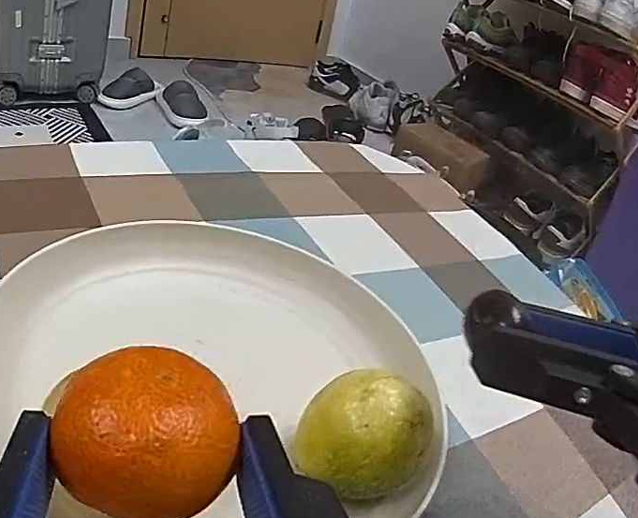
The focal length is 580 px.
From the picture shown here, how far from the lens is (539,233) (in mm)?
1629

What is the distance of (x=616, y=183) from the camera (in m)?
1.486

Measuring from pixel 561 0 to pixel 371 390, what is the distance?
5.242 feet

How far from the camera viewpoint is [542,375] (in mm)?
162

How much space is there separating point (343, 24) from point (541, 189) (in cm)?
173.2

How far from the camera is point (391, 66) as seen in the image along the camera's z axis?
106.49 inches

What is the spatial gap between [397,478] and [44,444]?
0.133 meters

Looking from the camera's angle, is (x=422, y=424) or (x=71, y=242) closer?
(x=422, y=424)

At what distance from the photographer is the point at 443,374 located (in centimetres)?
30.5

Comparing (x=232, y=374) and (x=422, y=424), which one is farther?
(x=232, y=374)

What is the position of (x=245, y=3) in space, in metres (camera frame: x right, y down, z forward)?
(-0.289, -1.226, 2.570)

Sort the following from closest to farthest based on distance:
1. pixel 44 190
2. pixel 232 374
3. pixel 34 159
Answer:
pixel 232 374, pixel 44 190, pixel 34 159

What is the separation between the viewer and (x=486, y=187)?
184.4cm

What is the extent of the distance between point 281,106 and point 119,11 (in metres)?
0.840

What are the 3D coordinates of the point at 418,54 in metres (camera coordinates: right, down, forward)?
(0.499, -0.919, 2.525)

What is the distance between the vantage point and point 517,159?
1.689m

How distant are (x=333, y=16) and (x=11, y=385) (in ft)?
9.940

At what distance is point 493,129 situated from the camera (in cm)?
178.9

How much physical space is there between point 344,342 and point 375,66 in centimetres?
272.2

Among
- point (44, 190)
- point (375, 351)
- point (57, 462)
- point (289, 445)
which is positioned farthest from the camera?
point (44, 190)

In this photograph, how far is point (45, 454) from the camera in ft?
0.321

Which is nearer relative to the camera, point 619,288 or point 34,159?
point 34,159

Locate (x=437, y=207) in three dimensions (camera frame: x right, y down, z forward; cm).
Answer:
(10.4, -4.4, 49.2)
